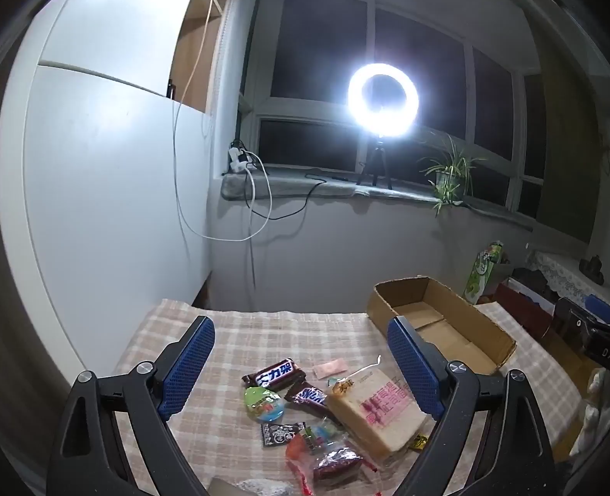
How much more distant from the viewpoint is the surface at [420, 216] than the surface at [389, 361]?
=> about 46.0 cm
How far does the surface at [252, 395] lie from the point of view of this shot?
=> about 22.7 cm
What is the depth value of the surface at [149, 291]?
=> about 36.0 cm
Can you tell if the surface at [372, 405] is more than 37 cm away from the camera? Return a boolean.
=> false
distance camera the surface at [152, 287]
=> about 36.9 cm
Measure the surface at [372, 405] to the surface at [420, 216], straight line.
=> about 72.4 cm
